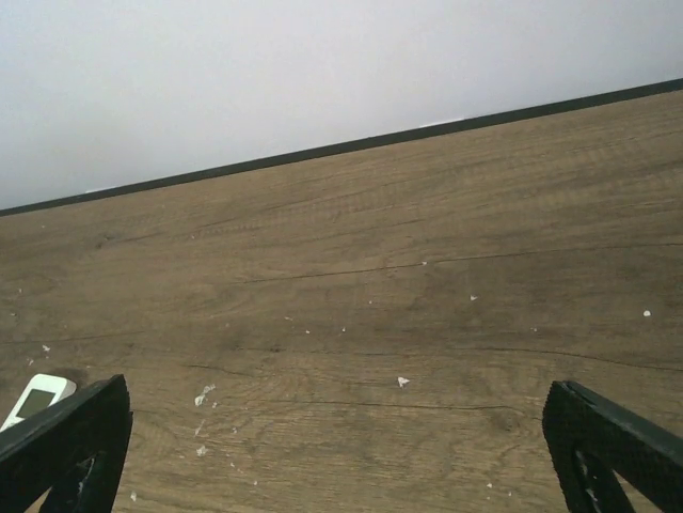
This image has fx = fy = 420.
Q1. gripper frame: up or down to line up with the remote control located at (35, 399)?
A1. down

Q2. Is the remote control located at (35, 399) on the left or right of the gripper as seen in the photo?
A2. left

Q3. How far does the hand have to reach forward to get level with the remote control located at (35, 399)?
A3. ~22.7 cm

